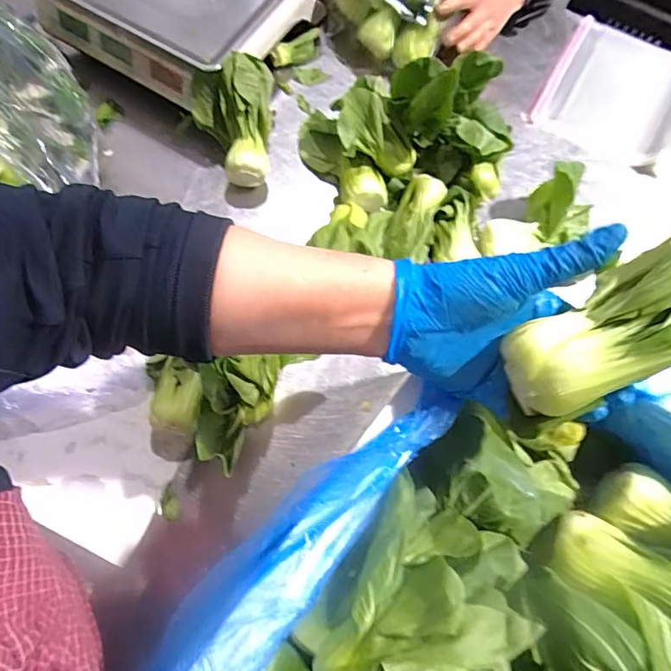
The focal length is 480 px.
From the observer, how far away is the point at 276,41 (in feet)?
2.362

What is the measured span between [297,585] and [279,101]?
2.305ft

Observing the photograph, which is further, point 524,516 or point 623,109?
point 623,109

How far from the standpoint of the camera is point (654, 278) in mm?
283

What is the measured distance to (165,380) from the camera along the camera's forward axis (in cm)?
55.5

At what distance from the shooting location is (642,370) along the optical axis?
0.866ft

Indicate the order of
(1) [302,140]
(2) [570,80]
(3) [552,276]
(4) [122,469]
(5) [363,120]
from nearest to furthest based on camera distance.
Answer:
1. (3) [552,276]
2. (4) [122,469]
3. (5) [363,120]
4. (1) [302,140]
5. (2) [570,80]

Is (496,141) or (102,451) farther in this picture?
(496,141)

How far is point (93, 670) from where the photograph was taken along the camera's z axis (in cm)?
28.1

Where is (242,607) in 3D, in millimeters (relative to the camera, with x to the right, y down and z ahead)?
(-57, 166, 286)

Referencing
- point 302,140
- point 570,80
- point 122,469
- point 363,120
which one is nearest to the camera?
point 122,469

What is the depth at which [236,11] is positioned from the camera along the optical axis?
68.5cm

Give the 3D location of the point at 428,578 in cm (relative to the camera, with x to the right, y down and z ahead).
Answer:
(5.7, 15.1, 30.0)

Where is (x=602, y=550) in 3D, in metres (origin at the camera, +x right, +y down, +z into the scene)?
(0.183, 0.149, 0.345)

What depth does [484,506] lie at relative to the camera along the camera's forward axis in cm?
35.4

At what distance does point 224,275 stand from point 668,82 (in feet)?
2.744

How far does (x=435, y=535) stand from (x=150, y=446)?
0.367 metres

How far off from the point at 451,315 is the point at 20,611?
0.919ft

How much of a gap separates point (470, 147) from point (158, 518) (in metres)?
0.610

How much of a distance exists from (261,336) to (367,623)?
0.190 m

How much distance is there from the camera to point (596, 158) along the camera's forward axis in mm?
767

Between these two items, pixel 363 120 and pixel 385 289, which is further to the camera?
pixel 363 120

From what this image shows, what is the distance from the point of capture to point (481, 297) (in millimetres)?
285
